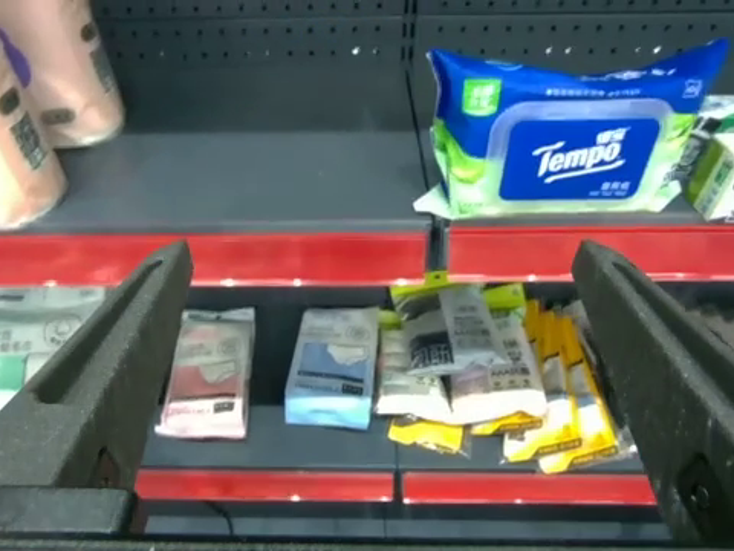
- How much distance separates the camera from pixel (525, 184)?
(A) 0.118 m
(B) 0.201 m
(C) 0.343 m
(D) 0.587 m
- (C)
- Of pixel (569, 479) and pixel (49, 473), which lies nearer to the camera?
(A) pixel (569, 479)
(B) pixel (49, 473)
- (B)
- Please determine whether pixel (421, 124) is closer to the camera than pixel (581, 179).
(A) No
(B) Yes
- (A)
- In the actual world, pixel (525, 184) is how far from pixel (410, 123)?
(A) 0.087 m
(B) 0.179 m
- (B)
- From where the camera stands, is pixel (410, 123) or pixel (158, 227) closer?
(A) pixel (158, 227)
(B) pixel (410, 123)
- (A)
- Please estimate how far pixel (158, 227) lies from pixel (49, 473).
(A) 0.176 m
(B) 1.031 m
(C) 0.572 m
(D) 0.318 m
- (D)
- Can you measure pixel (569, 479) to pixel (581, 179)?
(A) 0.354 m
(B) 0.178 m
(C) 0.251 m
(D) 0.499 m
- (D)
